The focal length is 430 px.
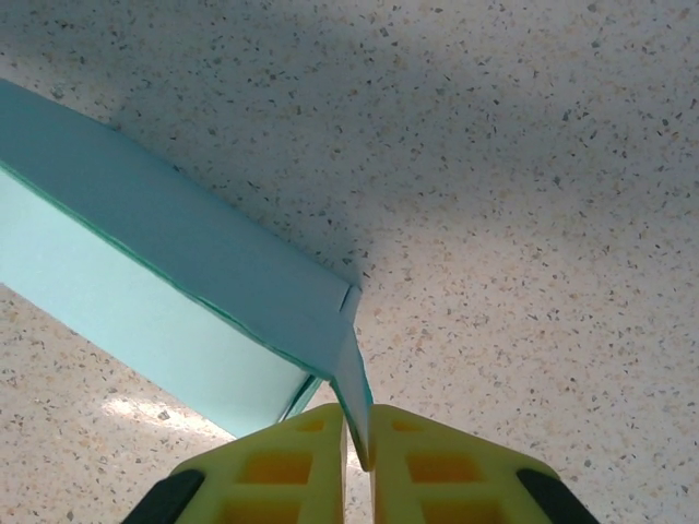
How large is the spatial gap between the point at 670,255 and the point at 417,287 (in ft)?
0.41

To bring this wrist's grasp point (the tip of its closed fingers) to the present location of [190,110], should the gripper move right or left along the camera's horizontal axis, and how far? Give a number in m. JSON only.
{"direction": "left", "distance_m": 0.082}

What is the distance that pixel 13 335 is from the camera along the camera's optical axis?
222 millimetres

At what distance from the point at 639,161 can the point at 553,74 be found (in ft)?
0.20

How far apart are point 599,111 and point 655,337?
4.55 inches

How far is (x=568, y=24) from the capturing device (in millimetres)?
205

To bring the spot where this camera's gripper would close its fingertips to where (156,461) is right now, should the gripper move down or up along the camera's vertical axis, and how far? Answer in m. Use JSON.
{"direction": "down", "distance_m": 0.068}

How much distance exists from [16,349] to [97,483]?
8.2 cm

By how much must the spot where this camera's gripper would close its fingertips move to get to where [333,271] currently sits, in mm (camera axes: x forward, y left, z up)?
(122, 10, 32)

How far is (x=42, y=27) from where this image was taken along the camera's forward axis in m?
0.21

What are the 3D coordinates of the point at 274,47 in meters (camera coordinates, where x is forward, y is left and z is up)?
(0.210, 0.038, 0.108)

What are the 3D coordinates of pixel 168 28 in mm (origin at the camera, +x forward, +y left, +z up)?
(211, 91, 119)

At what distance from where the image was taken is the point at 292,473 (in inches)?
2.79

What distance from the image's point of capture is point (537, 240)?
21.1 centimetres

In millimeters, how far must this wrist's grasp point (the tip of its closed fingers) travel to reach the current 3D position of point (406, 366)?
127

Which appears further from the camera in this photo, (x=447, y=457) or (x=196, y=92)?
(x=196, y=92)

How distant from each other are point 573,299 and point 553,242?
0.03m

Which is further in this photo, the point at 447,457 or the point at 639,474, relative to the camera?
the point at 639,474

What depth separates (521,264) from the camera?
0.695 feet

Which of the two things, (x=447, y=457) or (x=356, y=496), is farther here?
(x=356, y=496)

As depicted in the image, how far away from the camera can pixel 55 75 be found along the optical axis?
0.21 m

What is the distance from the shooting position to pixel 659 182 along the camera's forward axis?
208 mm

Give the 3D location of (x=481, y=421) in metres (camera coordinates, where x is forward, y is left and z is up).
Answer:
(0.216, -0.066, -0.079)

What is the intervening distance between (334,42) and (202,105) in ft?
0.24

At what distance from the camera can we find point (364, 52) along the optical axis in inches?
8.23
